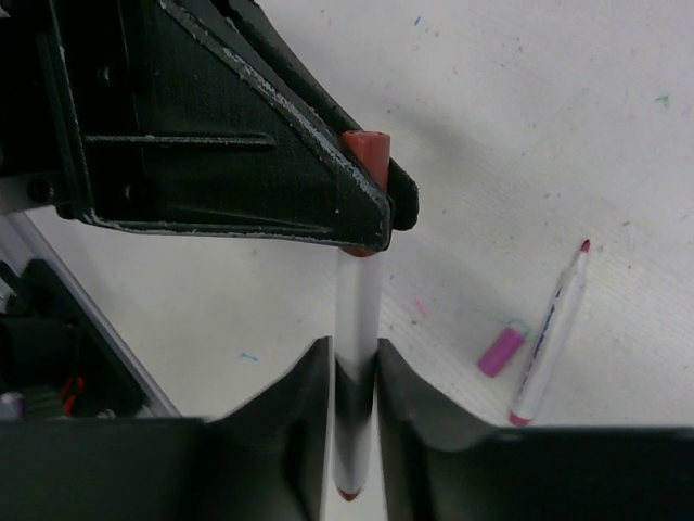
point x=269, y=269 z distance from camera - 323mm
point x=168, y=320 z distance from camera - 361mm
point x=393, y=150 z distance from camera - 289mm
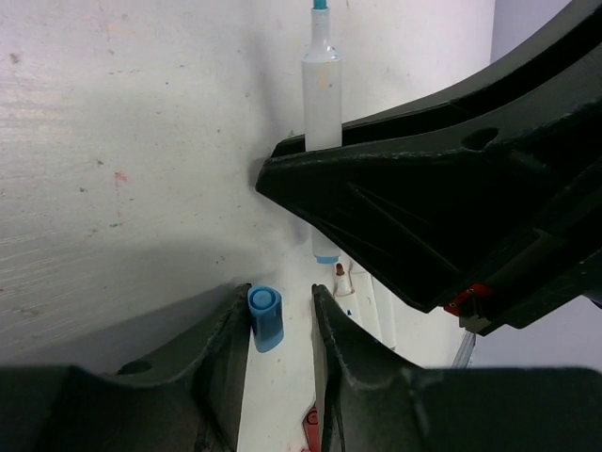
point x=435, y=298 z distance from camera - 123mm
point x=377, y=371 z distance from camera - 68mm
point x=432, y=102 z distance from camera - 127mm
